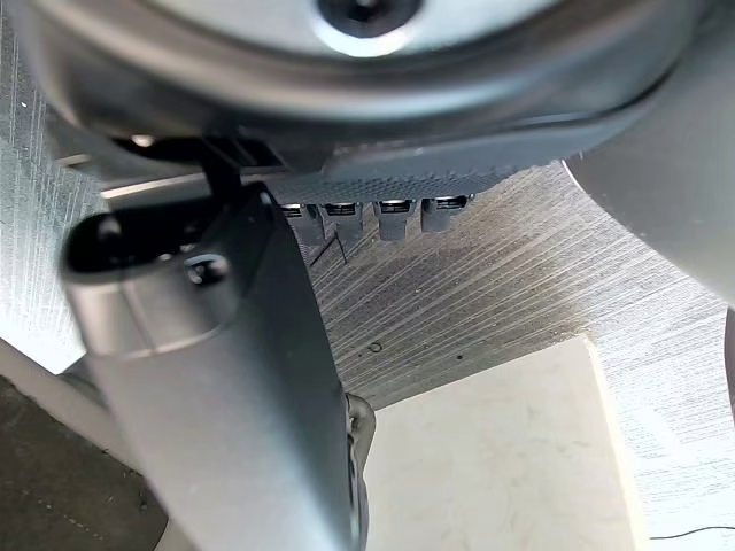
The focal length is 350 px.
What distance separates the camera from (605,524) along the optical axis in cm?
49.6

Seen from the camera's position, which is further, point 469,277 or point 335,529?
point 469,277

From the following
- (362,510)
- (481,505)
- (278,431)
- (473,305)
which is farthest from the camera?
(473,305)

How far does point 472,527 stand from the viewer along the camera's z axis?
2.053 feet

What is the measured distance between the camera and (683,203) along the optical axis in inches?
2.89

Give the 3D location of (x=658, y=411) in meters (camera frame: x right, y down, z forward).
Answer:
(0.752, 0.341, 0.916)

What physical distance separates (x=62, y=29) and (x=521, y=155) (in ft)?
0.21

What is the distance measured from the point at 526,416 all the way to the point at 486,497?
0.568 feet

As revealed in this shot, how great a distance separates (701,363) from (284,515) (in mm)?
1070

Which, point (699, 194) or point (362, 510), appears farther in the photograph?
point (362, 510)

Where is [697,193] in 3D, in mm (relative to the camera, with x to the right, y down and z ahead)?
(66, -18, 70)

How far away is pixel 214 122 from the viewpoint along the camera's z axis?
0.05 meters

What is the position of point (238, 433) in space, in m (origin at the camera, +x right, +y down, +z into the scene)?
(-0.023, 0.025, 0.058)

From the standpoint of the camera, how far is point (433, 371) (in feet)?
3.42

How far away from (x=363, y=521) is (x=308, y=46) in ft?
0.35

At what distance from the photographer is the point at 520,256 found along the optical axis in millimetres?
752

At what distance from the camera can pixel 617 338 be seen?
0.82m

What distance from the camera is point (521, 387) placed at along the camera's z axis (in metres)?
0.76

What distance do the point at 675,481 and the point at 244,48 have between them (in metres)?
1.53

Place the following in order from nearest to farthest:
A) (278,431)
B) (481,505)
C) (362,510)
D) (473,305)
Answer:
(278,431)
(362,510)
(481,505)
(473,305)

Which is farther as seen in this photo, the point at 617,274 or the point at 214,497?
the point at 617,274

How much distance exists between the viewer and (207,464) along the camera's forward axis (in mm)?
60

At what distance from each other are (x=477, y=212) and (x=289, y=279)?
70.1cm
